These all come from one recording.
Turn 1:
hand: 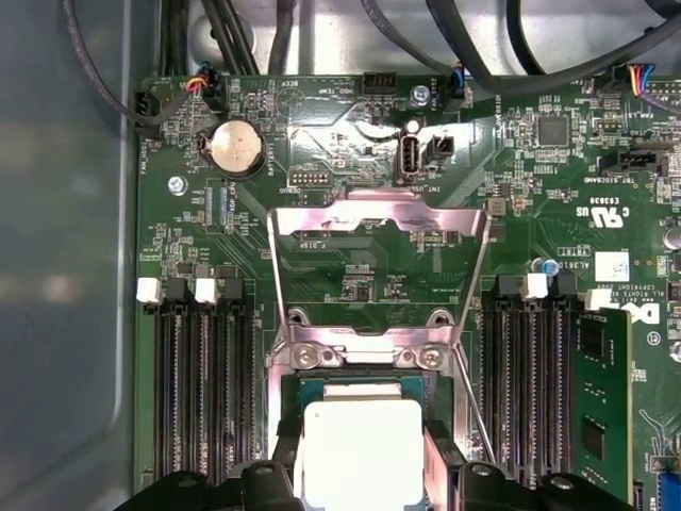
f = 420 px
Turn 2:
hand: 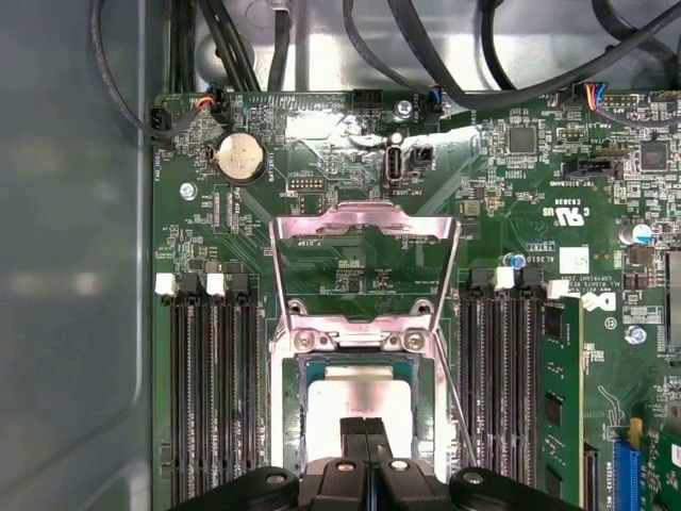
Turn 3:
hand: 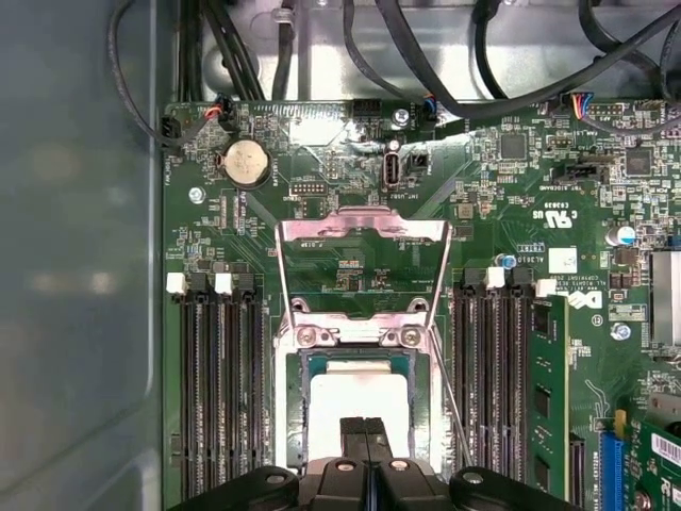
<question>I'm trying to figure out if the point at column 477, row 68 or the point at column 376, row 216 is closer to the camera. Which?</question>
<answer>In the depth comparison of the point at column 477, row 68 and the point at column 376, row 216, the closer one is the point at column 376, row 216.</answer>
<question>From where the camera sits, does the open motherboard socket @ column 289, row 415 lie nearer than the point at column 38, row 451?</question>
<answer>No.</answer>
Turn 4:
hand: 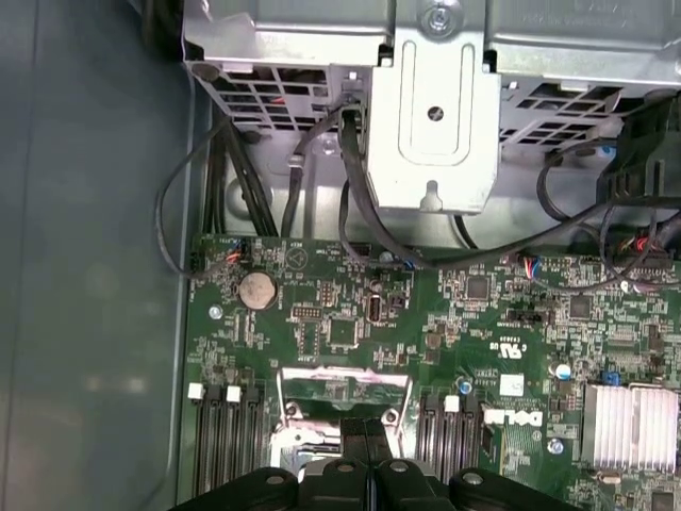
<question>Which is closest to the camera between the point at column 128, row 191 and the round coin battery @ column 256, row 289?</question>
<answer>Comparing the point at column 128, row 191 and the round coin battery @ column 256, row 289, the smaller distance from the camera belongs to the point at column 128, row 191.</answer>
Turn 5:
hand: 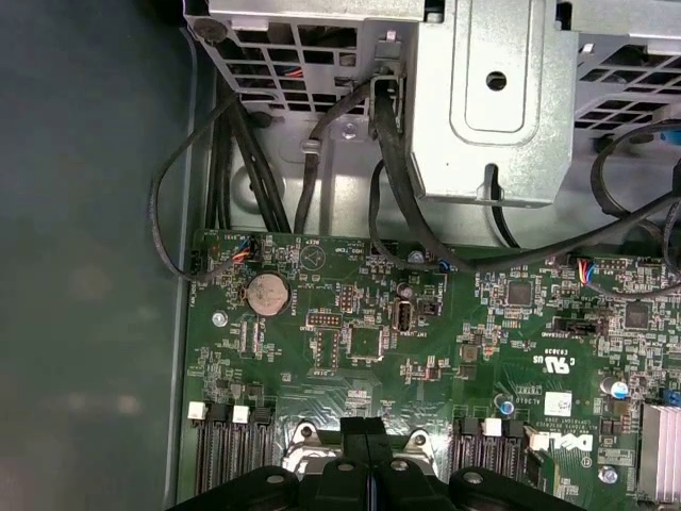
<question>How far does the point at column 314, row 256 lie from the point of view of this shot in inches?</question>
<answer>Seen from the camera, the point at column 314, row 256 lies at a depth of 8.2 inches.</answer>
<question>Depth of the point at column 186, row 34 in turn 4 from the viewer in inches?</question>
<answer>The point at column 186, row 34 in turn 4 sits 6.3 inches from the camera.</answer>
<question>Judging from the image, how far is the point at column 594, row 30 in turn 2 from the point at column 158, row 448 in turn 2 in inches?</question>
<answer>The segment joining the point at column 594, row 30 in turn 2 and the point at column 158, row 448 in turn 2 has a length of 10.9 inches.</answer>
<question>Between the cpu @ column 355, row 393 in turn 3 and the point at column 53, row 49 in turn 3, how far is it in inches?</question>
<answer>The point at column 53, row 49 in turn 3 and the cpu @ column 355, row 393 in turn 3 are 6.5 inches apart.</answer>
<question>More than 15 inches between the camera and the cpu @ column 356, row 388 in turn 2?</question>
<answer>No.</answer>
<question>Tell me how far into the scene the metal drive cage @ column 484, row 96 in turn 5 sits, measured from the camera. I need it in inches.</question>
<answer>The metal drive cage @ column 484, row 96 in turn 5 lies at roughly 4.9 inches from the camera.</answer>
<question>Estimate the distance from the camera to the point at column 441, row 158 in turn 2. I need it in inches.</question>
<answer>The point at column 441, row 158 in turn 2 has a depth from the camera of 7.2 inches.</answer>
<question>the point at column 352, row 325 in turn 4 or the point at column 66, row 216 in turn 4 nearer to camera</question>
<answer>Looking at the point at column 352, row 325 in turn 4 and the point at column 66, row 216 in turn 4, the camera sits closer to the point at column 66, row 216 in turn 4.</answer>
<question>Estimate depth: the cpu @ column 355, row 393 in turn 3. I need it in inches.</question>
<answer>The camera sees the cpu @ column 355, row 393 in turn 3 at a depth of 7.3 inches.</answer>
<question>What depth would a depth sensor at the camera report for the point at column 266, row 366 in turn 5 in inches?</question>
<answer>The point at column 266, row 366 in turn 5 sits 8.2 inches from the camera.</answer>
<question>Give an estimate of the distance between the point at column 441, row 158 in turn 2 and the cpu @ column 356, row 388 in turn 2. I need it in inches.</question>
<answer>distance from the point at column 441, row 158 in turn 2 to the cpu @ column 356, row 388 in turn 2 is roughly 4.1 inches</answer>
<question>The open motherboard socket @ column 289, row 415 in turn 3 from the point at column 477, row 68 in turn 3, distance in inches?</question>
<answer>The straight-line distance between the open motherboard socket @ column 289, row 415 in turn 3 and the point at column 477, row 68 in turn 3 is 7.4 inches.</answer>
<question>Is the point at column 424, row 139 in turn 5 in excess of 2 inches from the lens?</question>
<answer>Yes.</answer>
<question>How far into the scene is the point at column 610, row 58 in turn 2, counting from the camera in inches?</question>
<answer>Looking through the camera, the point at column 610, row 58 in turn 2 is about 6.7 inches away.</answer>
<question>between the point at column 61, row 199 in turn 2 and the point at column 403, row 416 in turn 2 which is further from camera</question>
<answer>Of the point at column 61, row 199 in turn 2 and the point at column 403, row 416 in turn 2, the more remote from the camera is the point at column 403, row 416 in turn 2.</answer>
